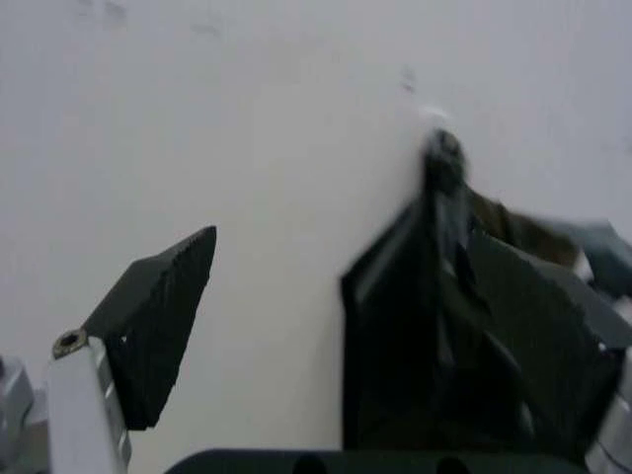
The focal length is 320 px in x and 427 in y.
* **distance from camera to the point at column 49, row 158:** 33.3cm
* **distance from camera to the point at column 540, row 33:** 55.0cm
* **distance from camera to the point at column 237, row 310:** 40.2cm
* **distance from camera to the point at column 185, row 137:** 37.5cm
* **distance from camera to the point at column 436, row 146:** 47.8cm
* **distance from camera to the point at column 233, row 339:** 40.1cm
